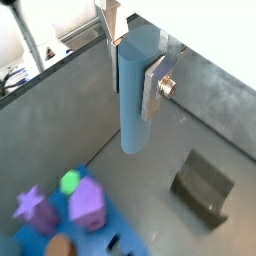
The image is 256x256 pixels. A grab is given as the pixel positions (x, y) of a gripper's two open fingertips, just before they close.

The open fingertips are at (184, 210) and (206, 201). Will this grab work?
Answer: Yes

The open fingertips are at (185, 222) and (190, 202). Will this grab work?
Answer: No

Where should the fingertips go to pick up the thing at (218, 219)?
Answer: [[187, 213], [197, 192]]

